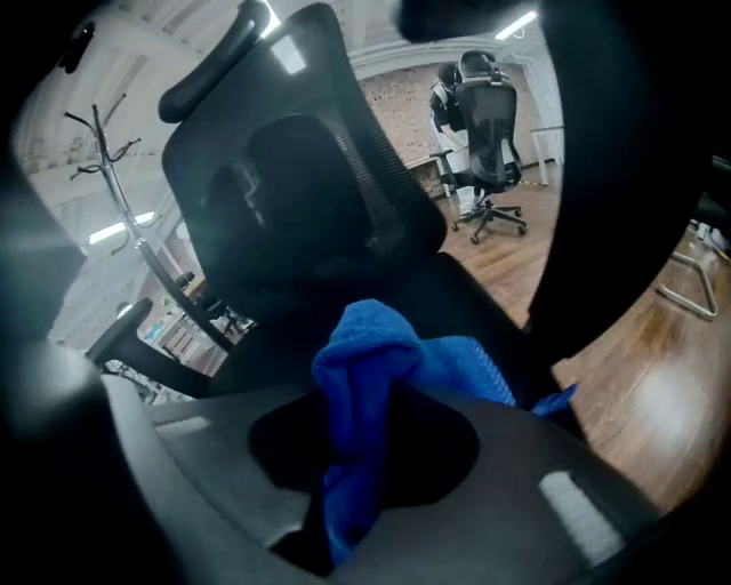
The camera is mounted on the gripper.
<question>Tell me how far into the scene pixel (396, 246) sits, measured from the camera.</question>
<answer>About 27.0 centimeters from the camera.</answer>
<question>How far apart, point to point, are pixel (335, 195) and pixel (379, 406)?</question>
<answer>It's about 25.1 centimeters.</answer>
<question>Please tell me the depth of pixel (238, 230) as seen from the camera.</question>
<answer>About 25.0 centimeters.</answer>
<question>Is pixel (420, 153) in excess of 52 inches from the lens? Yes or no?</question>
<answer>Yes.</answer>
